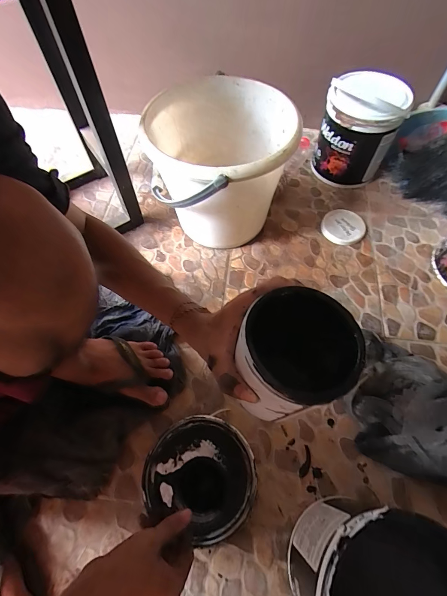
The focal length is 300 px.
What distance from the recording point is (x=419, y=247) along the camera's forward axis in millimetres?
691

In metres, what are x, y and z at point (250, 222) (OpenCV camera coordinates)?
(0.054, -0.151, 0.594)

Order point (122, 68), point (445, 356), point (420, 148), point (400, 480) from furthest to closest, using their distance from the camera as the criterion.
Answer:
point (122, 68) → point (420, 148) → point (445, 356) → point (400, 480)

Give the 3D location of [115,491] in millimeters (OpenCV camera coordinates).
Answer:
(-172, 309, 472)

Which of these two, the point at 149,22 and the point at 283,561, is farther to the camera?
the point at 149,22

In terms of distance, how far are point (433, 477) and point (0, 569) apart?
619 millimetres

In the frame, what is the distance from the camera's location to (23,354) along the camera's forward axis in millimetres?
230

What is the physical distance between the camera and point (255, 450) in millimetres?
500

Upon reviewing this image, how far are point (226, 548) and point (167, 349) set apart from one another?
32.5 centimetres

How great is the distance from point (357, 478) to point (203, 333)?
38.0 cm

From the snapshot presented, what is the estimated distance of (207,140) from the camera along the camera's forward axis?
0.654 metres

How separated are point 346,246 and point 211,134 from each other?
39.8 centimetres

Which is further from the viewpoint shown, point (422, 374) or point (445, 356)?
point (445, 356)

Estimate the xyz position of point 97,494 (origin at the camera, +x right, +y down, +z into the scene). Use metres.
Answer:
(-0.197, 0.306, 0.460)

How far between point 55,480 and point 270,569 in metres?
0.332

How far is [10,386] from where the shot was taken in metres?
0.313

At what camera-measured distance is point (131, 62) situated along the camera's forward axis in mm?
861

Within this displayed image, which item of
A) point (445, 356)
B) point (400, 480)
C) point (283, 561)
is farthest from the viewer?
point (445, 356)

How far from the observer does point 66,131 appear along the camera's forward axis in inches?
28.29

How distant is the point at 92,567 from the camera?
0.962 feet

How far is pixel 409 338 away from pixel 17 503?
74.6cm

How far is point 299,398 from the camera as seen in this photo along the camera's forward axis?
0.730ft

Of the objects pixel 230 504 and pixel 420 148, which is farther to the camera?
pixel 420 148
